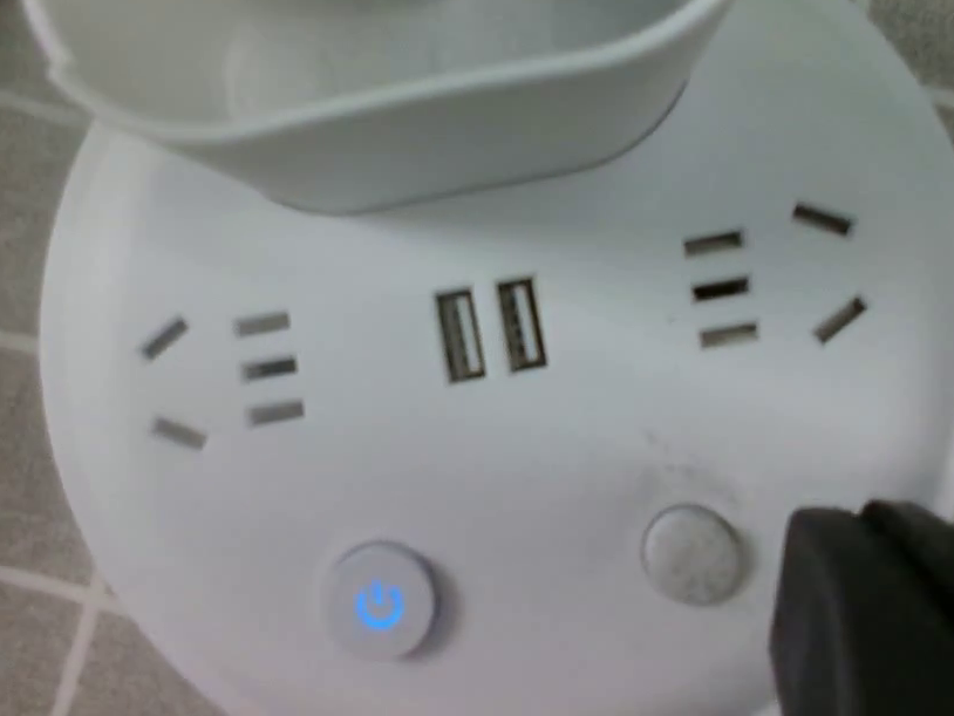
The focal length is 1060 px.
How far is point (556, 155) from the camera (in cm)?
13.0
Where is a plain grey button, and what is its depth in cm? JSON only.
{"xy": [693, 556], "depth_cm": 14.1}
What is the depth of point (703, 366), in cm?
14.2
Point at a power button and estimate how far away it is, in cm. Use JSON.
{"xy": [382, 605], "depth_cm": 14.3}
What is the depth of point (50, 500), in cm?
17.7
